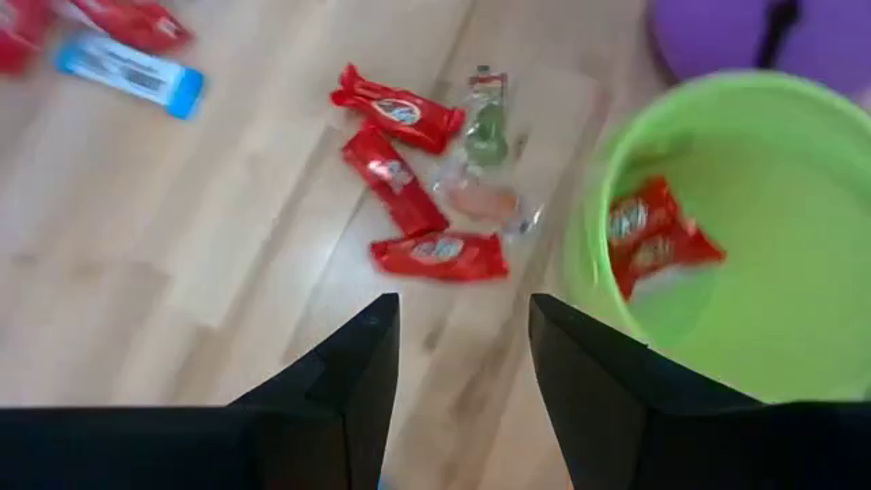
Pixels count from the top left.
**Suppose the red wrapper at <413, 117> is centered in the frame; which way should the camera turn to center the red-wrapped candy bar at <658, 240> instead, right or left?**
right

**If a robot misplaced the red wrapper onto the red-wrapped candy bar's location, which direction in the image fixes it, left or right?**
left

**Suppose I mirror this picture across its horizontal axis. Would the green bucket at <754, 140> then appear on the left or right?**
right

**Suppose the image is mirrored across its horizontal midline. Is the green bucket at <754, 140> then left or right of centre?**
right

